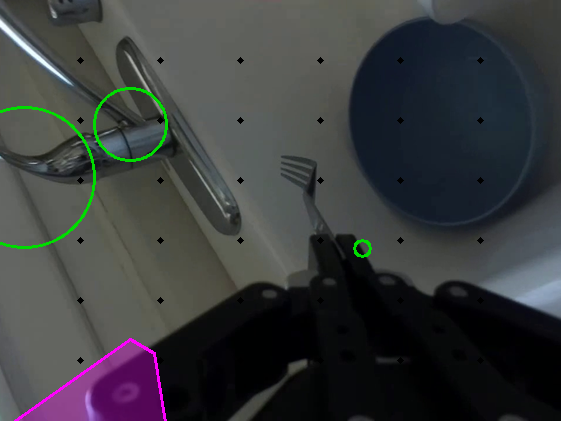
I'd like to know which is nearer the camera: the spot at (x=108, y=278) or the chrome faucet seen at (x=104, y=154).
chrome faucet seen at (x=104, y=154)

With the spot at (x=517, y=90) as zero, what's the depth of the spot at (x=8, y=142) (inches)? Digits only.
7.1

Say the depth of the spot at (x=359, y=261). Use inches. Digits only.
5.7

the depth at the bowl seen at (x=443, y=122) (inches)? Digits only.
15.4

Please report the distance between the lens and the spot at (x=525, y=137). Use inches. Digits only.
13.1

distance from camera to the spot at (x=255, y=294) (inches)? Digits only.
4.7

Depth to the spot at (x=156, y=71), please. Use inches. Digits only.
17.5

